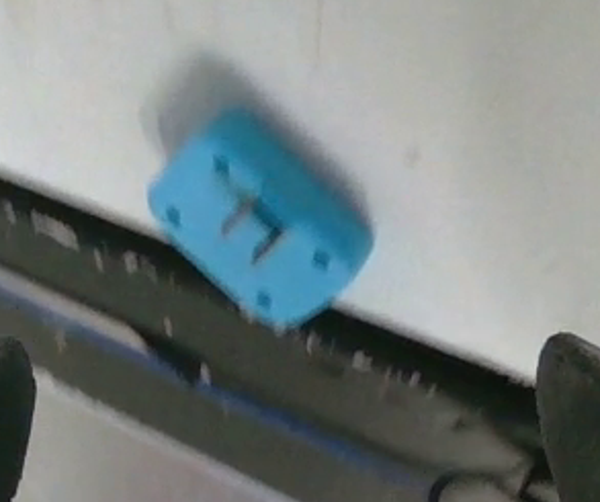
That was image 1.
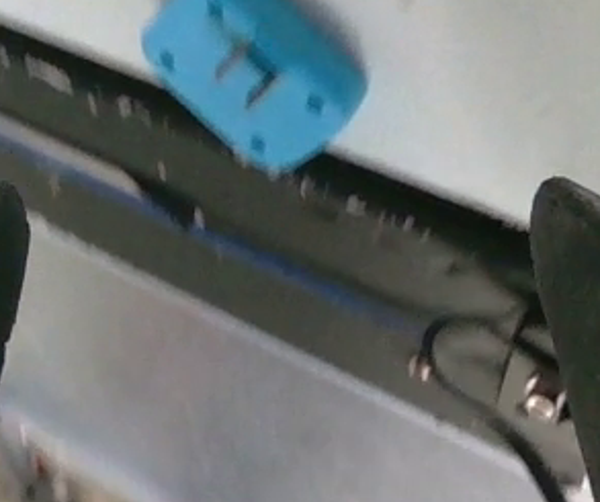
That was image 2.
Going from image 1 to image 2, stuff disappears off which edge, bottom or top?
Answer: Top
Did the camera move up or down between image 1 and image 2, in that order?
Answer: Down
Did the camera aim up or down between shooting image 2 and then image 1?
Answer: Up
